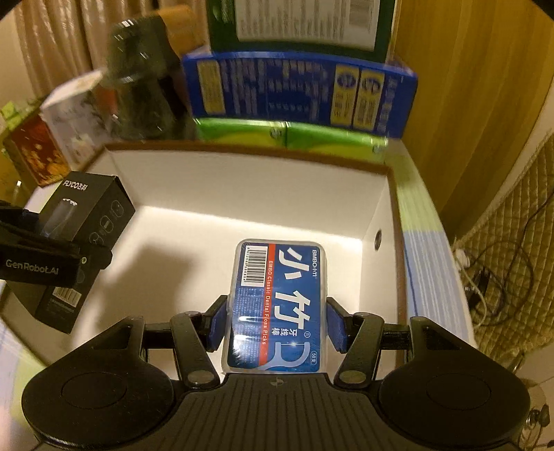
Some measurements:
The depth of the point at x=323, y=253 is 14 cm.
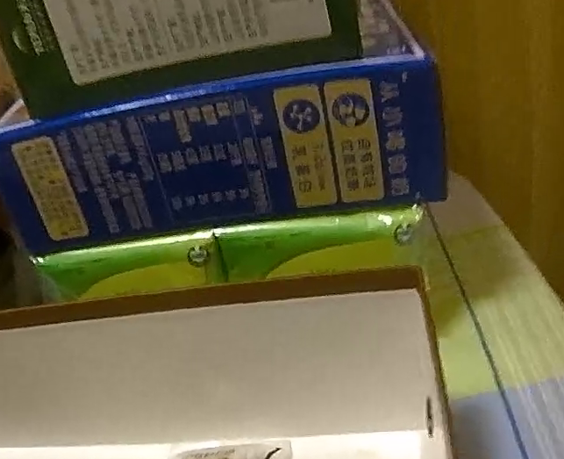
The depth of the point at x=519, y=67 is 61 cm.
